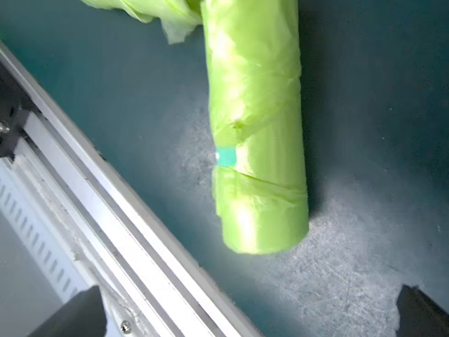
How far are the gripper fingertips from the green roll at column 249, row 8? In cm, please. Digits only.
12.4
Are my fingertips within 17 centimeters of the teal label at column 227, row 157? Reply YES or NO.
YES
